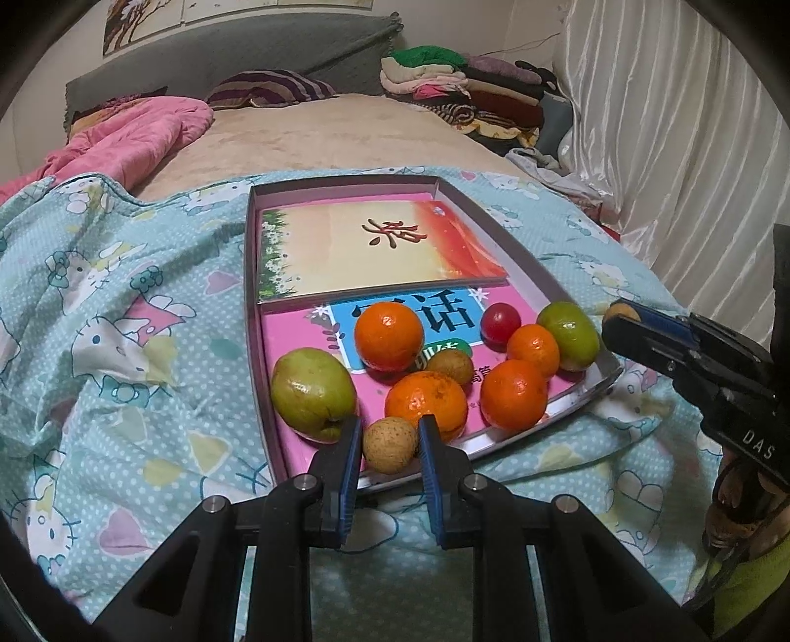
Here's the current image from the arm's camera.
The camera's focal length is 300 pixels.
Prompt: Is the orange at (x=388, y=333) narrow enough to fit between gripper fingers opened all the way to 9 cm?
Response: Yes

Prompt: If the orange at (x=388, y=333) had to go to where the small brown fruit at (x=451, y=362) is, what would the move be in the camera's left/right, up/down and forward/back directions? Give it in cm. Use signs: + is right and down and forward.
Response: (+3.4, +1.5, +0.7)

